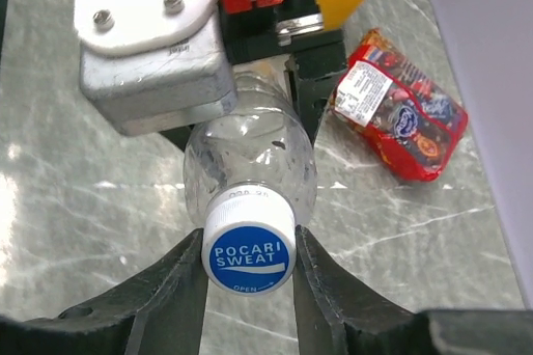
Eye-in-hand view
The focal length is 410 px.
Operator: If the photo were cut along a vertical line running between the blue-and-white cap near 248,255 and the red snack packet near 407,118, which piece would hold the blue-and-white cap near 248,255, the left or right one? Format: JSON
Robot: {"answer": "left"}
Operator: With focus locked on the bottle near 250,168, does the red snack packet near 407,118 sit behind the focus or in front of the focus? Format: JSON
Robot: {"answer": "behind the focus"}
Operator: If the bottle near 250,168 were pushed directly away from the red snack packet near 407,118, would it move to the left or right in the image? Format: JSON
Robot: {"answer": "left"}
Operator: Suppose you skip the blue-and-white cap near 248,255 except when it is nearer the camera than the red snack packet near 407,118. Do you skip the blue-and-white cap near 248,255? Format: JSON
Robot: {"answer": "no"}
